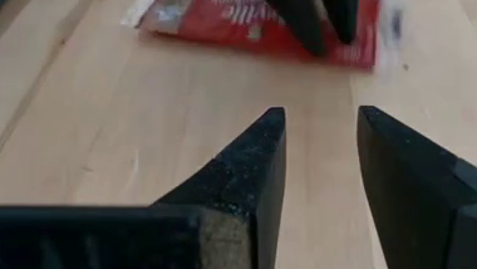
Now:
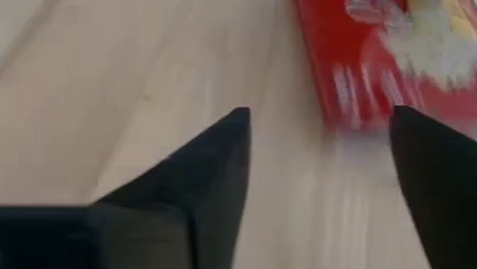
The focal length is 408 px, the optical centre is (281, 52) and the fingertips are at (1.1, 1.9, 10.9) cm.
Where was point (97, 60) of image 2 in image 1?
[50, 154]
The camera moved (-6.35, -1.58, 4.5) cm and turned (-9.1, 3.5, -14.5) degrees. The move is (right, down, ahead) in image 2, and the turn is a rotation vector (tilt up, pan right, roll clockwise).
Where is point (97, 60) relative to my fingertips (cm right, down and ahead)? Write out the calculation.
Match in image 1: (50, 154)
Lens distortion: small
Without the rotation = (50, 154) rotated by (9.1, -3.5, 14.5) degrees = (9, 26)
Disparity in x = 9 - 97 = -88 px
Pixels from centre = 9 - 281 = -272 px
Depth = (focal length * move right - pixels from centre * move ahead) / disparity = (408 * (-6.35) - (-272) * 4.5) / (-88) = (-2590.8 - (-1224)) / (-88) = -1366.8 / (-88) = 15.5 cm
Right of the camera = (x - centre x) * depth / focal length = (97 - 281) * 15.5 / 408 = -7.0 cm
Down from the camera = (y - centre y) * depth / focal length = (60 - 52) * 15.5 / 408 = 0.3 cm
From the fingertips = (right, down, depth) - fingertips = (-7.0, 0.3, 15.5) - (1.1, 1.9, 10.9) = (-8.1, -1.6, 4.6) cm
Between the fingers? no
